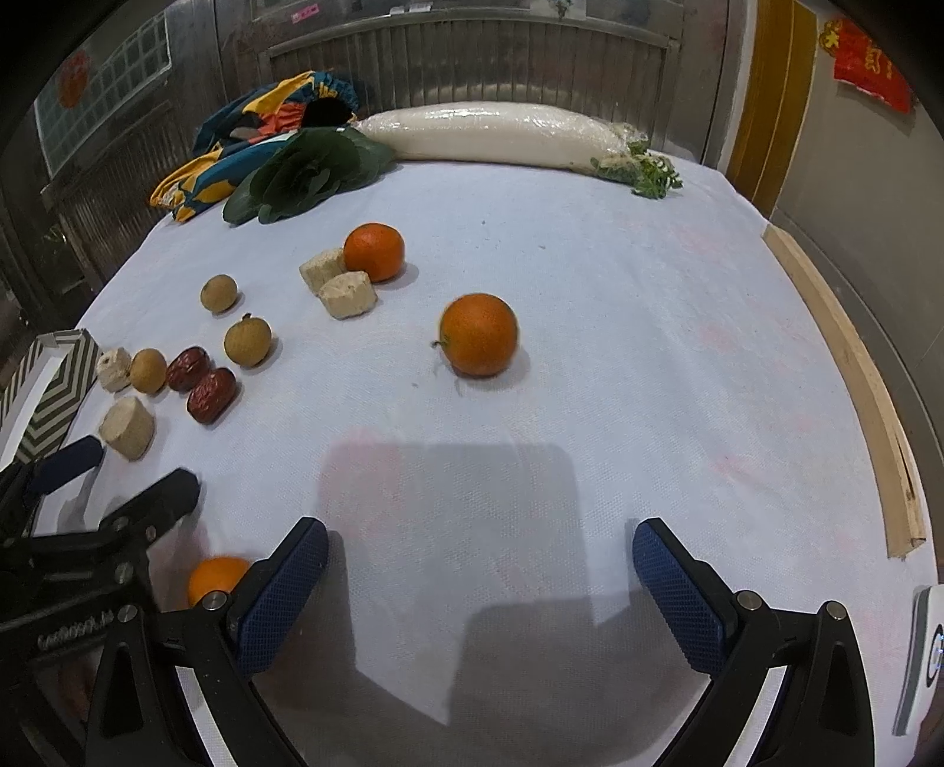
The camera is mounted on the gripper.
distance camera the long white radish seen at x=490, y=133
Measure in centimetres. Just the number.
27
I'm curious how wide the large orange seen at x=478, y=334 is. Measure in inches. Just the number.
1
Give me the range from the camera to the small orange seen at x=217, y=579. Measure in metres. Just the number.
0.08
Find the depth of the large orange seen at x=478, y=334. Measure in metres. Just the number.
0.13
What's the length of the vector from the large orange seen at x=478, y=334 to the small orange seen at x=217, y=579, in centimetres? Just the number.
12
